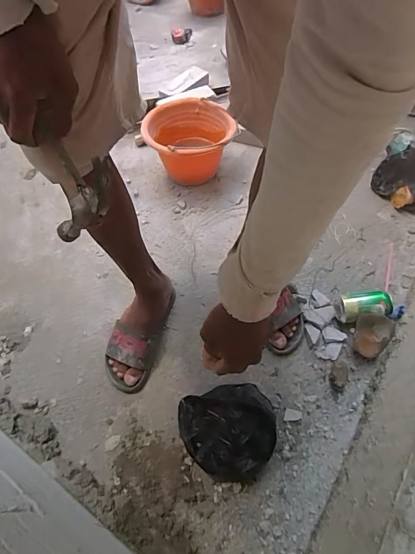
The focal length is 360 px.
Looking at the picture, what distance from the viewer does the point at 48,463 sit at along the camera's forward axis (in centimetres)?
69.3

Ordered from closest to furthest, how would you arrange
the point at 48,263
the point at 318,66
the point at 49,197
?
the point at 318,66 → the point at 48,263 → the point at 49,197

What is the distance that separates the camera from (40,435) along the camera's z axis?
2.410 feet

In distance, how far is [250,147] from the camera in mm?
1181

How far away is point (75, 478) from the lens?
67.1 cm

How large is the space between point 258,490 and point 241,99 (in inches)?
26.83

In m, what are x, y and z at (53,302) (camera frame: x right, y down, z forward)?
(-0.399, 0.066, 0.940)

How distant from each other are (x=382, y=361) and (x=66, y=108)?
2.450ft

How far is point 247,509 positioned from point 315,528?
4.78 inches

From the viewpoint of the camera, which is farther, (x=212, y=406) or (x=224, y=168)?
(x=224, y=168)

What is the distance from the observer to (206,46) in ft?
5.072

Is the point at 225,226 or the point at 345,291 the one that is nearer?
the point at 345,291

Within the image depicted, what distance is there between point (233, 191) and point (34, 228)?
60.4cm

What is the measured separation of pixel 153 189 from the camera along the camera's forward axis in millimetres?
1124

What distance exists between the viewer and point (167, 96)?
1281mm

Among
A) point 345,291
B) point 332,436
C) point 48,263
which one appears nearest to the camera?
point 332,436

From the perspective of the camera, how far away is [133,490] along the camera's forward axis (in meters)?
0.690

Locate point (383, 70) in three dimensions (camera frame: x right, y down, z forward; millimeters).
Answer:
(108, -126, 221)

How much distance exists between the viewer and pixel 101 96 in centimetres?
50.0

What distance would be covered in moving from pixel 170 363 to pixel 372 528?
48.5 cm

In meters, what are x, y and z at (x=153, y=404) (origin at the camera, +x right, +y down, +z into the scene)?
(-0.116, 0.275, 0.782)

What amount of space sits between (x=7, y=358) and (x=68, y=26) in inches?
28.08
